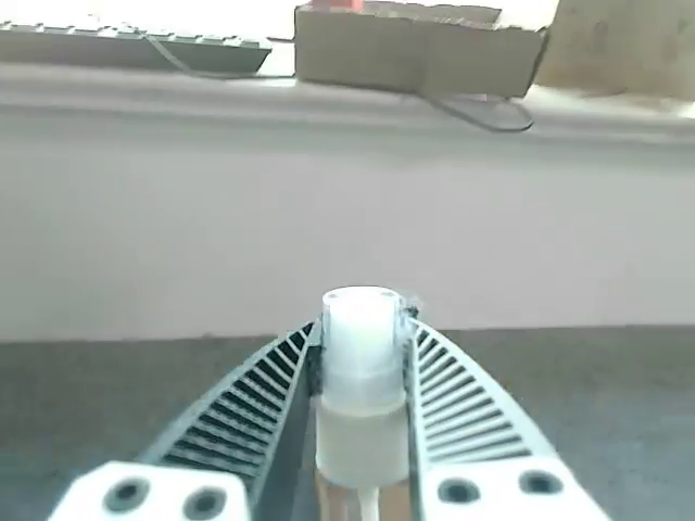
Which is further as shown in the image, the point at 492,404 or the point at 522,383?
the point at 522,383

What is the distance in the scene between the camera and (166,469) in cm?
7.9

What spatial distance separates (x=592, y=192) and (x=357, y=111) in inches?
10.87

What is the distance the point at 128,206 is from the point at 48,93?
0.355 feet

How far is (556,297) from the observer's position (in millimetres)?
581

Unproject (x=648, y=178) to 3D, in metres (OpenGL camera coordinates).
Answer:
(0.315, 0.084, -0.514)

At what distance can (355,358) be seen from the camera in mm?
120

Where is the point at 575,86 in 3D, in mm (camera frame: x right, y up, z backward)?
(222, 168, -479)

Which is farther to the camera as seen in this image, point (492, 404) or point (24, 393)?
point (24, 393)

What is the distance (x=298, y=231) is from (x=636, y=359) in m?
0.42

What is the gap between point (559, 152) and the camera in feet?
1.59

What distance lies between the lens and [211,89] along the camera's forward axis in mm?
396

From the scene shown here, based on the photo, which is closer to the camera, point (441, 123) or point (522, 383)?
point (441, 123)

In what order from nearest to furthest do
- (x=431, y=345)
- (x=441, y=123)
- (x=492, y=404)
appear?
(x=492, y=404) → (x=431, y=345) → (x=441, y=123)

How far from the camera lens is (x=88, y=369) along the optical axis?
0.49 m

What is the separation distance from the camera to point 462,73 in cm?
37.5

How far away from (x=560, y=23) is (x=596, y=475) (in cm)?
40.5

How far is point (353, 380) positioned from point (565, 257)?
49.8 centimetres

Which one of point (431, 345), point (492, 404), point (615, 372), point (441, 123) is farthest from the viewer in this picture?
point (615, 372)

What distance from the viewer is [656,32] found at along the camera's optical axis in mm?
455

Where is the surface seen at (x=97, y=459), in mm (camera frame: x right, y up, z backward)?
(-205, -164, -404)

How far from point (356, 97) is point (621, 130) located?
0.25 meters

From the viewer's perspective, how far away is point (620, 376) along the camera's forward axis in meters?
0.55
